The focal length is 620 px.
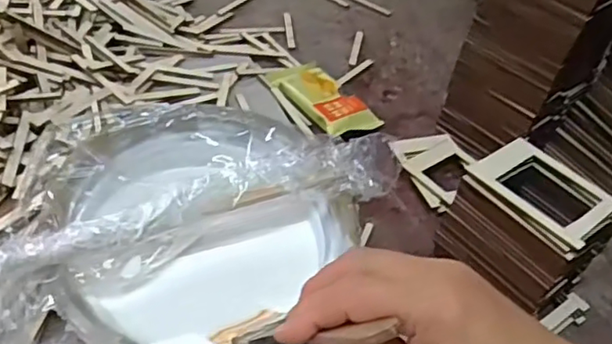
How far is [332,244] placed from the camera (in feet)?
1.34

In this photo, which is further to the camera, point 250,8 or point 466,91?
point 250,8

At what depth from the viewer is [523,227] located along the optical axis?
42.2 centimetres

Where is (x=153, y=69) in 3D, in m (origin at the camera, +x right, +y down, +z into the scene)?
(-0.150, -0.102, 0.607)

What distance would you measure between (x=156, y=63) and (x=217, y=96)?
3.19 inches

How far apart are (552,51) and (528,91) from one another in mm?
45

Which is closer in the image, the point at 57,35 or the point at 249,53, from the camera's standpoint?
the point at 57,35

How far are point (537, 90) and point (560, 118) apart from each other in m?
0.12

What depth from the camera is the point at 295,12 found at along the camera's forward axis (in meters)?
0.79

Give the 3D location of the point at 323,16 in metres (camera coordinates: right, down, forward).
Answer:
(0.023, -0.202, 0.797)

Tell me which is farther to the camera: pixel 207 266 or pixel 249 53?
pixel 249 53

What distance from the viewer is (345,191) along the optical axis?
16.39 inches

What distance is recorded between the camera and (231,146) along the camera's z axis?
0.45 metres

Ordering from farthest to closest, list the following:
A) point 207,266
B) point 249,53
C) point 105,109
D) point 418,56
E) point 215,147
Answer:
1. point 418,56
2. point 249,53
3. point 105,109
4. point 215,147
5. point 207,266

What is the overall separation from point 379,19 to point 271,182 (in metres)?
0.48

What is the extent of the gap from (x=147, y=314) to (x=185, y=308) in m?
0.02

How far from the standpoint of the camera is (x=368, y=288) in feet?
0.90

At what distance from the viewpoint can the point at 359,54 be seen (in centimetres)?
74.1

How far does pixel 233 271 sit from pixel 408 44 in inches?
18.58

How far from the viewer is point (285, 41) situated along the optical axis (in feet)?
2.39

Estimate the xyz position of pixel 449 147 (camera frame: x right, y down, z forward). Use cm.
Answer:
(14.1, -2.4, 60.2)

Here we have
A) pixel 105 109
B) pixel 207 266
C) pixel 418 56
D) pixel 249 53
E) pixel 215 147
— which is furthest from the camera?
pixel 418 56

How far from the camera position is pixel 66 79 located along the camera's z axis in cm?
54.7
